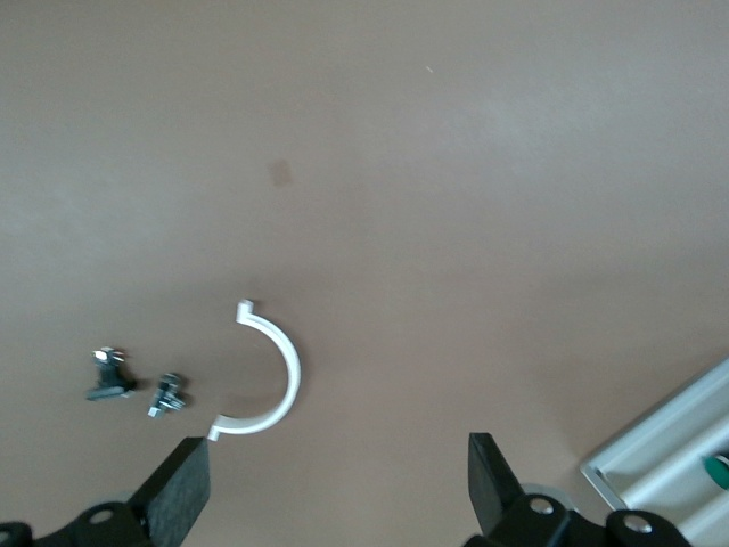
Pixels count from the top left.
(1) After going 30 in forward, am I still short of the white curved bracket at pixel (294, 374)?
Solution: No.
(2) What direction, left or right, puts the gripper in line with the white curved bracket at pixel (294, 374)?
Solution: Left, as far as I can tell.
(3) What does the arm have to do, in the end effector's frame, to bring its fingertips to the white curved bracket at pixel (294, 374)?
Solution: Shift 3.4 in left, 3.9 in down and 15.9 in forward.
